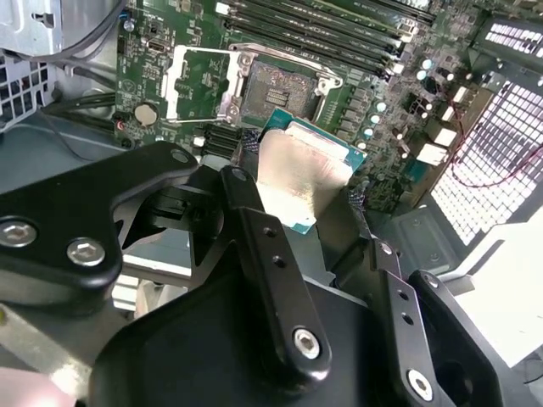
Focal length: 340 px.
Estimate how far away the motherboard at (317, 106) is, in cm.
31.1
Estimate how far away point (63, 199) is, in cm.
7.1
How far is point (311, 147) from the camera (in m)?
0.14
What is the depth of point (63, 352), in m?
0.06
